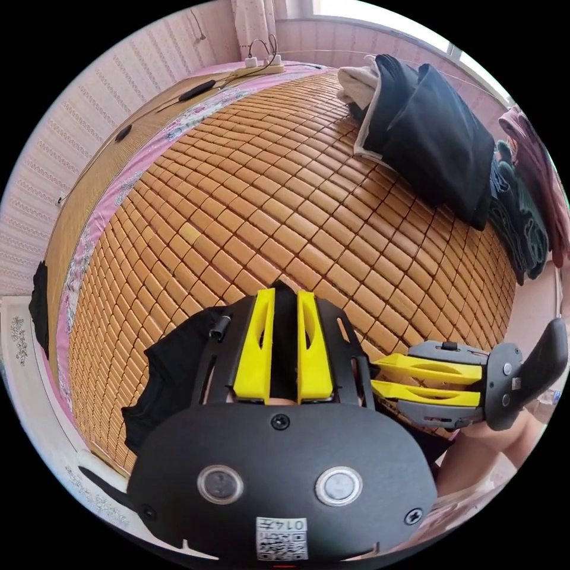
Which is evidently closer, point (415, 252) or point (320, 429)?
point (320, 429)

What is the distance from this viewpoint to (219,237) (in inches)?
8.43

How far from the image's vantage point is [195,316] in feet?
0.627

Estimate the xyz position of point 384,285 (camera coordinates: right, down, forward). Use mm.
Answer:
(123, -5, 194)

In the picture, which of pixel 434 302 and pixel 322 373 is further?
pixel 434 302

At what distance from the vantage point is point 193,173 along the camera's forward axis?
23.6 centimetres

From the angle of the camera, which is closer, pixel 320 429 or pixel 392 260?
pixel 320 429

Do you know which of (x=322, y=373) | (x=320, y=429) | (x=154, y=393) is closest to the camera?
(x=320, y=429)

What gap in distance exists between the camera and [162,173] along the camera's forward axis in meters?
0.243

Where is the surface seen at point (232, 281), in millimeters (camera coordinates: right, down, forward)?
(-71, -10, 206)

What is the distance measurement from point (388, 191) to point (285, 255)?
198 millimetres

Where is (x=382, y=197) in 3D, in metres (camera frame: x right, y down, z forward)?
(0.145, -0.141, 0.209)

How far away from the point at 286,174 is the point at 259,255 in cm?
14.0

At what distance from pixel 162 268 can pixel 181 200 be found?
121 millimetres

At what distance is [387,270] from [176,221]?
0.322 m

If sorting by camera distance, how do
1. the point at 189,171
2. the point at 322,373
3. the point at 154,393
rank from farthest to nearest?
the point at 189,171
the point at 154,393
the point at 322,373

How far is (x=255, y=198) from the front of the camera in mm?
220

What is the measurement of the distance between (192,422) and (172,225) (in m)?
0.279

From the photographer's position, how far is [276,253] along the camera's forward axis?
20.8 centimetres

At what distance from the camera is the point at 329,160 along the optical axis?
0.222 meters

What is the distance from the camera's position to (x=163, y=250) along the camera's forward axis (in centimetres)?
21.4

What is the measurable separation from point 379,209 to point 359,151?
0.124 m

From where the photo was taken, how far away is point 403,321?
0.185 m
